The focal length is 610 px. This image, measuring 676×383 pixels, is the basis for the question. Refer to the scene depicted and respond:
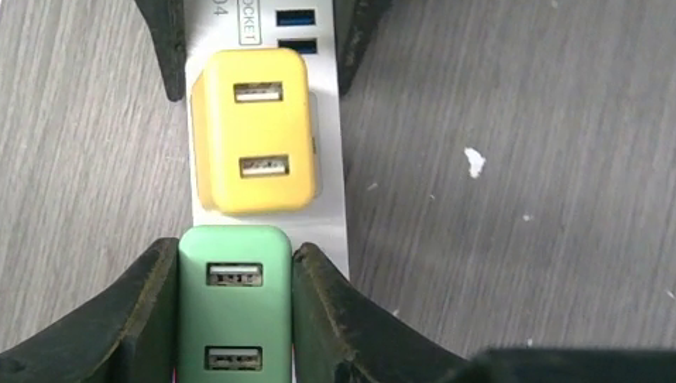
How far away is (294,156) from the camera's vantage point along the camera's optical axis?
149 mm

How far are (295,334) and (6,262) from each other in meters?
0.147

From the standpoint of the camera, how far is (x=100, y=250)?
0.731 ft

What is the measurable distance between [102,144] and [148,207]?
0.030 metres

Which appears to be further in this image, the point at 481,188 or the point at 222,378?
the point at 481,188

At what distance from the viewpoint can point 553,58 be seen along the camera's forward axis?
23.1cm

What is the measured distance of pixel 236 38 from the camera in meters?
0.189

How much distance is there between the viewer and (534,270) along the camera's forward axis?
231mm

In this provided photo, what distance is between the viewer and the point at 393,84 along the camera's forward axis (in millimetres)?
228

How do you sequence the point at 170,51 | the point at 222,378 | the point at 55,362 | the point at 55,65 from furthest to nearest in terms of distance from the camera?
the point at 55,65, the point at 170,51, the point at 222,378, the point at 55,362

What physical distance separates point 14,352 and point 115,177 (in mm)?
154

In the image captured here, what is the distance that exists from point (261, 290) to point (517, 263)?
12.8cm

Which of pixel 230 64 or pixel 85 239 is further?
pixel 85 239

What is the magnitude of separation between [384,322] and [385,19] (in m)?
0.156

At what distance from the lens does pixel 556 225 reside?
0.232 m

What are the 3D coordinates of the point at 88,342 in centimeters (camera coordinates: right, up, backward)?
(-3.5, -2.1, -8.1)

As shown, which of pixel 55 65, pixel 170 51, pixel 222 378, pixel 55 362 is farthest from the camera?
pixel 55 65

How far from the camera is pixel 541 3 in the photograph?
0.755 feet

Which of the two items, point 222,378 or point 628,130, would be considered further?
point 628,130

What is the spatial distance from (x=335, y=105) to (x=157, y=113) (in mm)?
72

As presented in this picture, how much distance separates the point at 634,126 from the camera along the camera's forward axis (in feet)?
0.763

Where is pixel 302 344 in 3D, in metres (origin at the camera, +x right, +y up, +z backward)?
(-0.008, -0.032, -0.127)

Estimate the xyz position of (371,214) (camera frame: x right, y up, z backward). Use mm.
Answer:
(11, -8, -228)
